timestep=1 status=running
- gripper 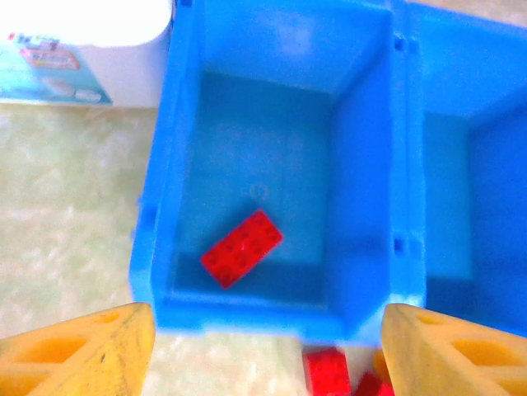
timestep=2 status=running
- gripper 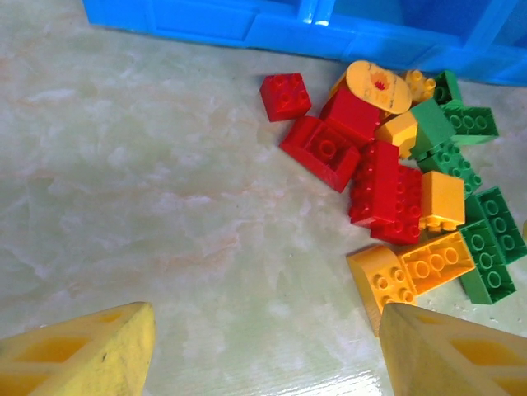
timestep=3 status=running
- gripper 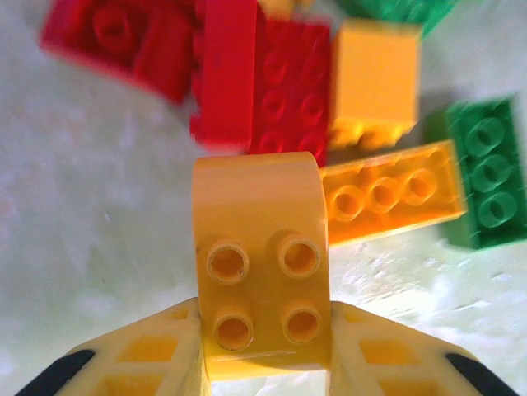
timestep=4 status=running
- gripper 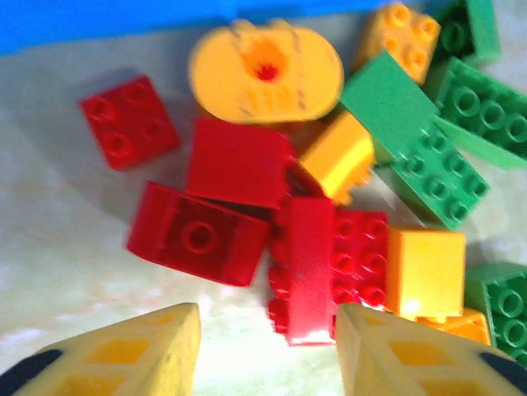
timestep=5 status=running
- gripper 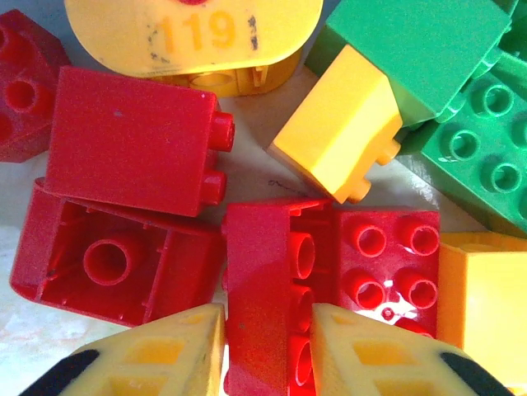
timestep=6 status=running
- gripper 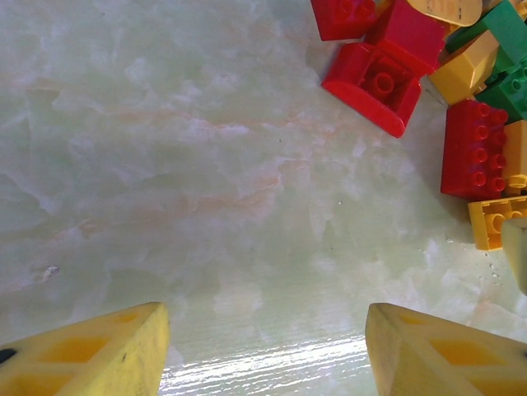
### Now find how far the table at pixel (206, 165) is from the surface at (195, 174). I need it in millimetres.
8 millimetres

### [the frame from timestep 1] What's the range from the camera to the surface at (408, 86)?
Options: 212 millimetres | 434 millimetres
212 millimetres

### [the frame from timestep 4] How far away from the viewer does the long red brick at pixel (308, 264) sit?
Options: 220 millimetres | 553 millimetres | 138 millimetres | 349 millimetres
138 millimetres

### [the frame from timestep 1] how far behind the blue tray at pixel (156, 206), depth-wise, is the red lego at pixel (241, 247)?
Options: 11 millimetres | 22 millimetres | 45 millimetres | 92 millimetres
92 millimetres

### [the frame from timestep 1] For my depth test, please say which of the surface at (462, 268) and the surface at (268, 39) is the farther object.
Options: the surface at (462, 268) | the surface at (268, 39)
the surface at (462, 268)

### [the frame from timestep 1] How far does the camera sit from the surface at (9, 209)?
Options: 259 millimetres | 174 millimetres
259 millimetres

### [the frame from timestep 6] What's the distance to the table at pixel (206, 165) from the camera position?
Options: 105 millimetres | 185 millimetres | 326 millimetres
185 millimetres

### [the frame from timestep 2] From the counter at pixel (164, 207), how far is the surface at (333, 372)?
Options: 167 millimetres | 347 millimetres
167 millimetres

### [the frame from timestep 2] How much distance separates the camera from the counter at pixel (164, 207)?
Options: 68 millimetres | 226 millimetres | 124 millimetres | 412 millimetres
226 millimetres

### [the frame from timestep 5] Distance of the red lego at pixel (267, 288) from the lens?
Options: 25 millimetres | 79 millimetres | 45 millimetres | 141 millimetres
79 millimetres

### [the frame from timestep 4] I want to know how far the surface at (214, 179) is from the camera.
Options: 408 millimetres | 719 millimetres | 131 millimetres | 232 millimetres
131 millimetres

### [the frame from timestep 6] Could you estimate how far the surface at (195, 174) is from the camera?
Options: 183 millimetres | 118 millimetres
183 millimetres

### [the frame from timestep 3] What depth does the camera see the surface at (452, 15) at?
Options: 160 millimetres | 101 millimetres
160 millimetres

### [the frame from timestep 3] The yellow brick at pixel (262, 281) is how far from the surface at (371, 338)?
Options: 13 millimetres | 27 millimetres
27 millimetres

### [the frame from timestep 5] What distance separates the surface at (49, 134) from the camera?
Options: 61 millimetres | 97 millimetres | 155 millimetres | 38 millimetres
97 millimetres

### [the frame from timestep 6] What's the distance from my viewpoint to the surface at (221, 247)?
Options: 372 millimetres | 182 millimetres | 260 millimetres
182 millimetres

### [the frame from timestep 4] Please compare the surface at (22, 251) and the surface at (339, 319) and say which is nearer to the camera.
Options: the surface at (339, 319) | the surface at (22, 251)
the surface at (339, 319)

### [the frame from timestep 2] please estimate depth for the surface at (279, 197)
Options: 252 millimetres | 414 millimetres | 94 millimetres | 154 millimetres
252 millimetres

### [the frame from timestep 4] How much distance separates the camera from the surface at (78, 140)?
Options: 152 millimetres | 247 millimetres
152 millimetres

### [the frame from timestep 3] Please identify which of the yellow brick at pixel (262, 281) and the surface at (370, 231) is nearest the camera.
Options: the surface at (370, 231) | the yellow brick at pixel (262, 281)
the yellow brick at pixel (262, 281)

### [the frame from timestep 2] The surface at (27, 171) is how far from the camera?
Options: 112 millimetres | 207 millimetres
207 millimetres

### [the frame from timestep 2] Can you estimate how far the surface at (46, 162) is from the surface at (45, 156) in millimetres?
4 millimetres

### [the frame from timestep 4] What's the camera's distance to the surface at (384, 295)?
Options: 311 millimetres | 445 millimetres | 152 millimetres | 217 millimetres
152 millimetres

